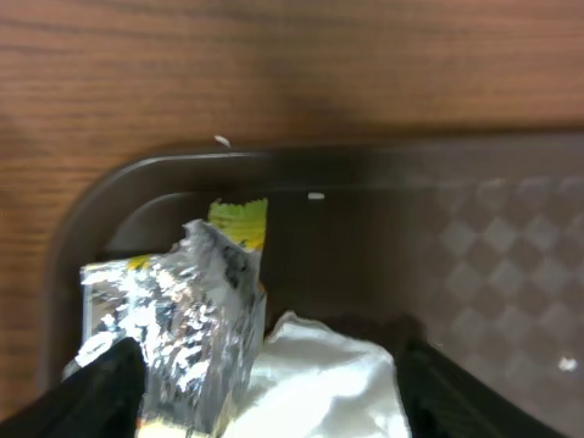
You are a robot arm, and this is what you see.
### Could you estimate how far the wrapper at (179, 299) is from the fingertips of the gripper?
The separation between the fingertips and the wrapper at (179, 299) measures 52 millimeters.

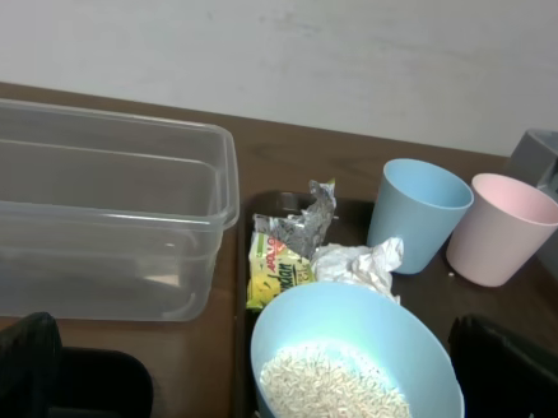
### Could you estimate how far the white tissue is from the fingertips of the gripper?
The separation between the fingertips and the white tissue measures 252 millimeters.

